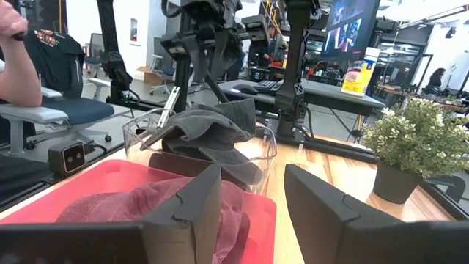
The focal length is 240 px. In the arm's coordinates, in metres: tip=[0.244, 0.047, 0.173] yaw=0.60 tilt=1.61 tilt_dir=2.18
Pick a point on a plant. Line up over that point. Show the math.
Plant: at (415, 139)
Where the gripper would land: below the picture
Error right in the picture ≈ 0.330 m
Error up in the picture ≈ 0.300 m
Picture right, in the arm's axes = (cos(yaw), sin(yaw)) = (cos(0.60), sin(0.60)) = (0.825, 0.565)
Picture up, in the arm's axes = (-sin(yaw), cos(yaw)) = (-0.565, 0.825)
Move = error right × picture right + error up × picture up = 0.330 × (0.825, 0.565) + 0.300 × (-0.565, 0.825) = (0.103, 0.434) m
New position = tip + move = (0.244, 0.047) + (0.103, 0.434) = (0.347, 0.481) m
Distance to move = √(0.103² + 0.434²) = 0.446 m
Lined up before moving (within 0.02 m)? 0.446 ≥ 0.02, so no
